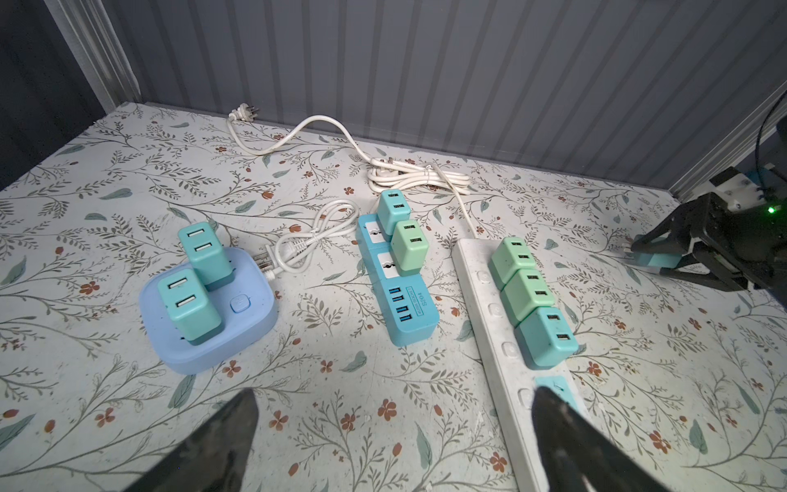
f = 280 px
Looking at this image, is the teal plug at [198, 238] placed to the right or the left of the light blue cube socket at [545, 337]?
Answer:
Left
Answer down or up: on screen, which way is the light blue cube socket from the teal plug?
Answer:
Down
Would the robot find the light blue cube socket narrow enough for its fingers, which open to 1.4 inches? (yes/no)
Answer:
No
